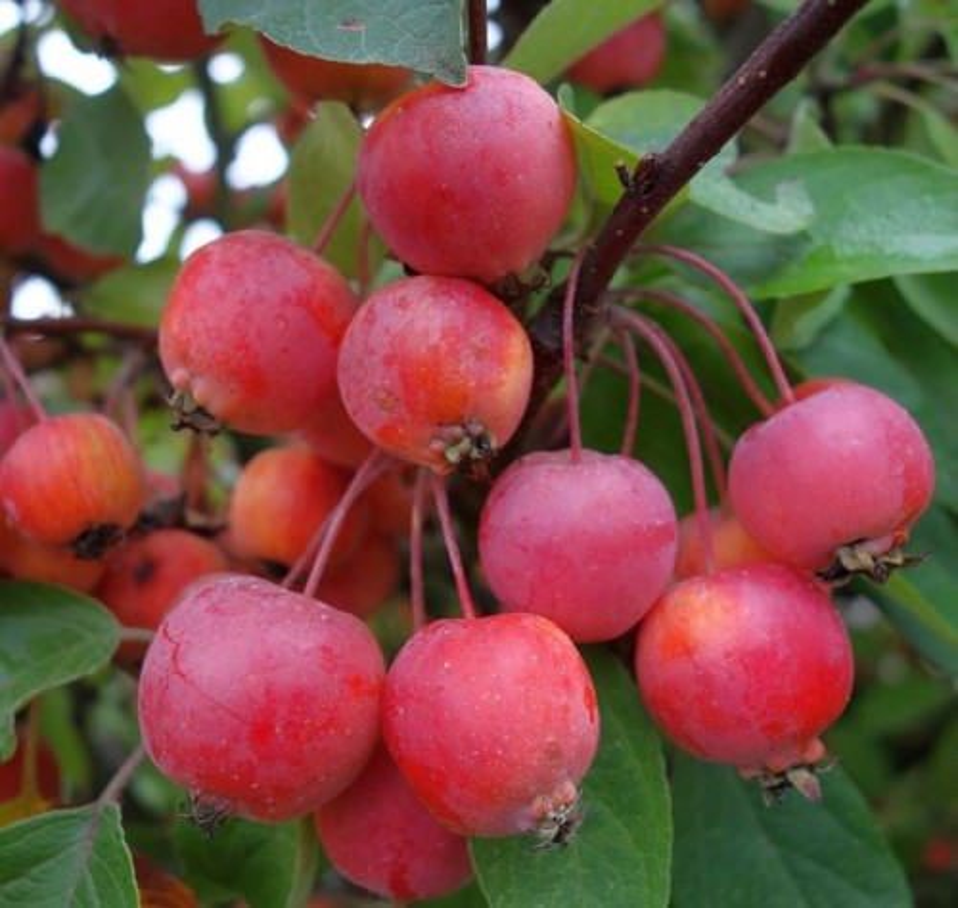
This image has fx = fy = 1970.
- depth to the green leaf at [656, 133]: 11 inches
- width across the crabapple at [259, 700]: 1 inch
- camera-to-crabapple at [259, 700] distance: 9 inches
- the thin red stem at [684, 414] depth estimate: 10 inches
